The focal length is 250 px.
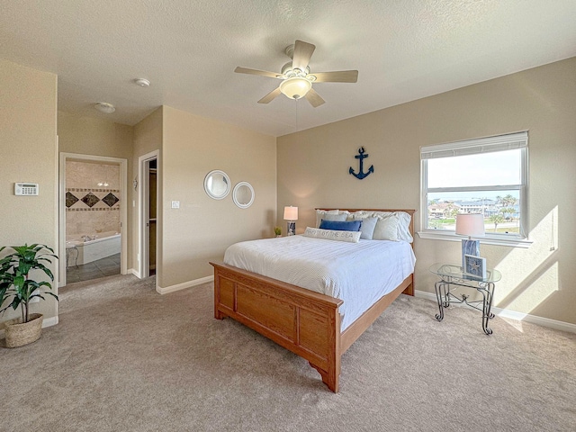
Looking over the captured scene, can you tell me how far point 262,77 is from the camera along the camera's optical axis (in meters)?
2.77

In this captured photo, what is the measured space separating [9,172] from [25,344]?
1654 mm

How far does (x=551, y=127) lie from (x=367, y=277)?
2540mm

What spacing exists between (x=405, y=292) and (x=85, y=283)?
5.02 m

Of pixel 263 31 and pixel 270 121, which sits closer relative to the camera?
pixel 263 31

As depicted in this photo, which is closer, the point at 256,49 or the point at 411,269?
the point at 256,49

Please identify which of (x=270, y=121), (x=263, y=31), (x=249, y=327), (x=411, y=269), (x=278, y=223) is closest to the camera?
(x=263, y=31)

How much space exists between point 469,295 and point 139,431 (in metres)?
3.51

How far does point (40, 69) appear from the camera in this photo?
8.41 feet

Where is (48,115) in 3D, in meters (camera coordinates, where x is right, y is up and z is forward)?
(-2.55, 1.07, 2.61)

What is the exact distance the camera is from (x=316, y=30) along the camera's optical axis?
6.59ft

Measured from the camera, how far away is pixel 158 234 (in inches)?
144

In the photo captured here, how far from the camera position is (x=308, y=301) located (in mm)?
1850

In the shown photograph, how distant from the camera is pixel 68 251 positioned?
4957 mm

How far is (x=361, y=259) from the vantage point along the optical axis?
2217mm

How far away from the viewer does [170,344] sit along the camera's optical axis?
227 cm

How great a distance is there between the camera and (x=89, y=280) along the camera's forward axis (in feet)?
13.7

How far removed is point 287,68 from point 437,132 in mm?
2250

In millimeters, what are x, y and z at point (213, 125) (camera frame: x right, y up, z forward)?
(-1256, 1531, 4152)

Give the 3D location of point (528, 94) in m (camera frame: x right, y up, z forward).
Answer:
(2.59, 1.31, 2.64)

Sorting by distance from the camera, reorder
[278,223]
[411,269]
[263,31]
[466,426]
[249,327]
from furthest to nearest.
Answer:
[278,223] > [411,269] > [249,327] > [263,31] > [466,426]

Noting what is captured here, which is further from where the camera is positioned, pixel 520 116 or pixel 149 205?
pixel 149 205

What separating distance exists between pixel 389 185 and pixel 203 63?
2.87 metres
